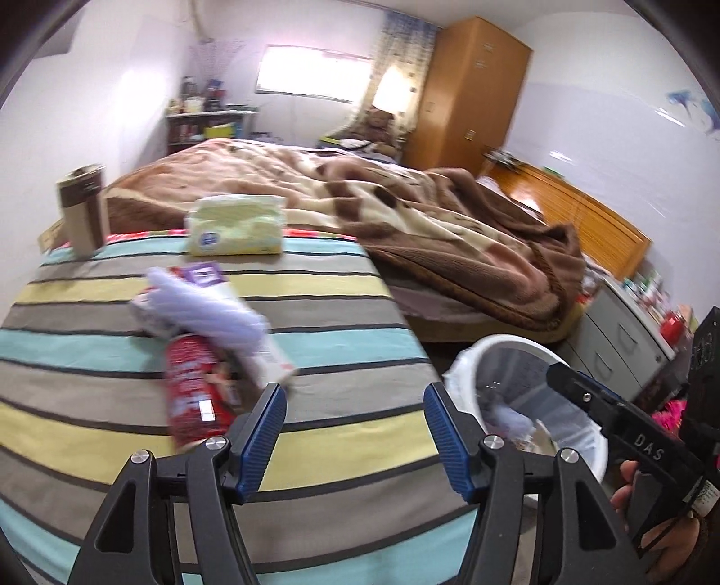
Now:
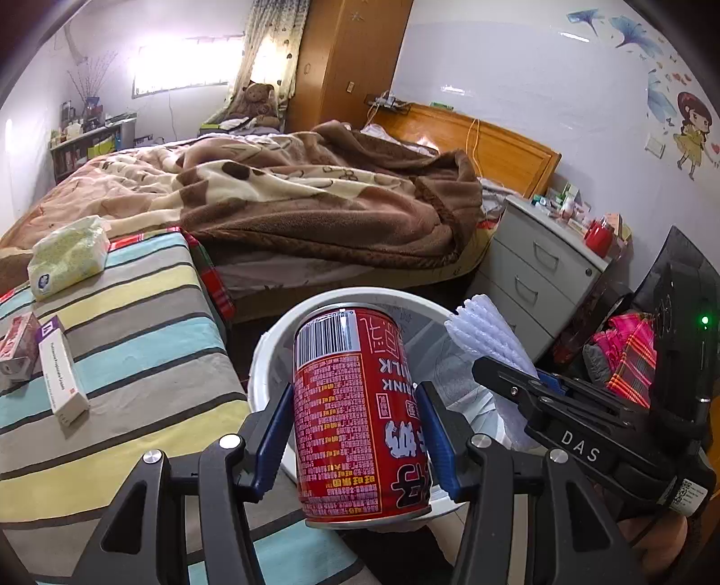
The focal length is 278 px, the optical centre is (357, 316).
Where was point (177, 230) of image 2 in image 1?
[353, 240]
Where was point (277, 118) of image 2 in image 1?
[395, 148]
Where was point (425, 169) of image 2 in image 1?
[538, 236]
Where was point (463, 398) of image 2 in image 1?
[569, 437]
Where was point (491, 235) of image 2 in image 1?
[583, 309]
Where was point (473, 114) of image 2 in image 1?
[579, 186]
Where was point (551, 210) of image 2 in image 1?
[638, 296]
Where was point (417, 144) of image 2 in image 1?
[526, 205]
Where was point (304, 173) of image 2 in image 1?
[437, 214]
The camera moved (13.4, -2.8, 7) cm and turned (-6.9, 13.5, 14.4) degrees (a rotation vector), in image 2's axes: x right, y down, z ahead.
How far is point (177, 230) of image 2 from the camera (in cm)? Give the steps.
In image 1: (353, 240)
Lens distortion: too large to triangulate
Depth ≈ 35.3 cm
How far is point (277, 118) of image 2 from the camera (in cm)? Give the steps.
In image 1: (395, 148)
Lens distortion: too large to triangulate
Depth ≈ 192.5 cm
